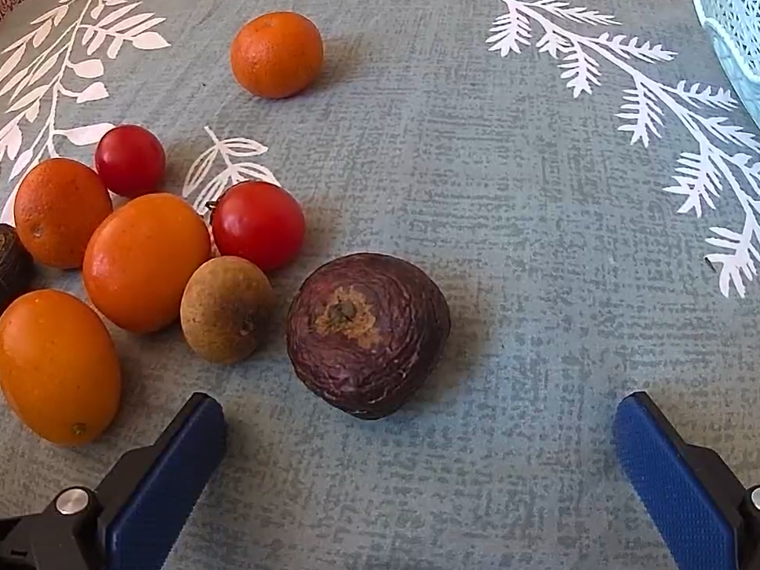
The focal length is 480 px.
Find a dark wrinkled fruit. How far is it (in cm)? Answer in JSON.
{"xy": [367, 335], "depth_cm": 10.5}
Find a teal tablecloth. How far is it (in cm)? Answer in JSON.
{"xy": [420, 535], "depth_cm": 9.4}
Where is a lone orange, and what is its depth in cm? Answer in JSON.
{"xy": [277, 54], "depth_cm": 17.2}
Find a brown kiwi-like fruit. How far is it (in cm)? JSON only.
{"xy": [226, 308], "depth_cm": 11.2}
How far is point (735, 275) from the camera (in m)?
0.129
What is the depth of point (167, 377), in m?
0.119
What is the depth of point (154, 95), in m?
0.204
